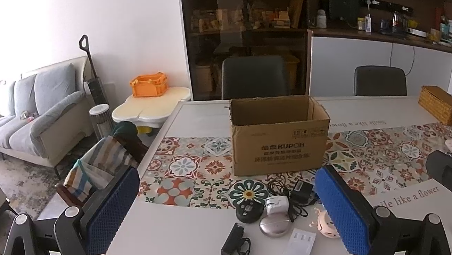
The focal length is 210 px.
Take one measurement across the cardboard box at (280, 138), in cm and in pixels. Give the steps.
Actual size ≈ 20.4 cm
Opposite edges: (278, 96), (283, 172)
Size in pixels = √((283 - 278)² + (172 - 96)²) = 76 px
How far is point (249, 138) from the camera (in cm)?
46.8
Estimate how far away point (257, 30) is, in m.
1.387
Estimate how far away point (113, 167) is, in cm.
58.4
